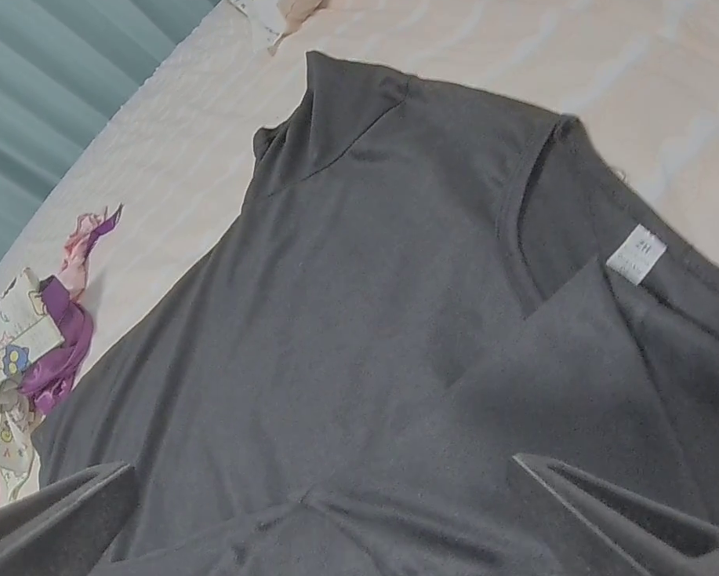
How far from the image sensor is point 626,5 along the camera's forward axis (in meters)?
0.224

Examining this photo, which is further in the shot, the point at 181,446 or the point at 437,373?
the point at 181,446

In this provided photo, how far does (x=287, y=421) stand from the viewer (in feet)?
0.768

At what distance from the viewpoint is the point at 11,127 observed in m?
1.187

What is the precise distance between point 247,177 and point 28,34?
1449 mm

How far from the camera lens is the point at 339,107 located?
31.9cm

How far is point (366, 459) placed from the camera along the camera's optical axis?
7.78 inches

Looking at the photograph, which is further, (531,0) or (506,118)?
(531,0)

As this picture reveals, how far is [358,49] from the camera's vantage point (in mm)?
383

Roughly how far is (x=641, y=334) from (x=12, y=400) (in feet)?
2.064

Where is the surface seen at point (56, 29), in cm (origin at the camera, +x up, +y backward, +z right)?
(91.9, -103.1, -105.9)

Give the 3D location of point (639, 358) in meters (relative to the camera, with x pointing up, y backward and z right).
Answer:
(-0.029, -0.149, 0.114)

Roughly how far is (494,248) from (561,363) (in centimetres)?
7.0

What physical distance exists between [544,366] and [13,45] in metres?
1.792

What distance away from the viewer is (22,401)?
42.0cm

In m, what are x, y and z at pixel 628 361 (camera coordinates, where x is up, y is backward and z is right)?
(-0.030, -0.151, 0.110)

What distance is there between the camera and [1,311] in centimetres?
39.8

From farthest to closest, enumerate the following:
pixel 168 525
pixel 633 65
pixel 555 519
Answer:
pixel 168 525 > pixel 633 65 > pixel 555 519

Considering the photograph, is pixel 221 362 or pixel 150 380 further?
pixel 150 380

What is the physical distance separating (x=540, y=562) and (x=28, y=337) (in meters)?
0.536

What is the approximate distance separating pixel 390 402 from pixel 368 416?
0.55 inches

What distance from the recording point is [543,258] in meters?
0.192

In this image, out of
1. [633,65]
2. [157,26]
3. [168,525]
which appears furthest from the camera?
[157,26]
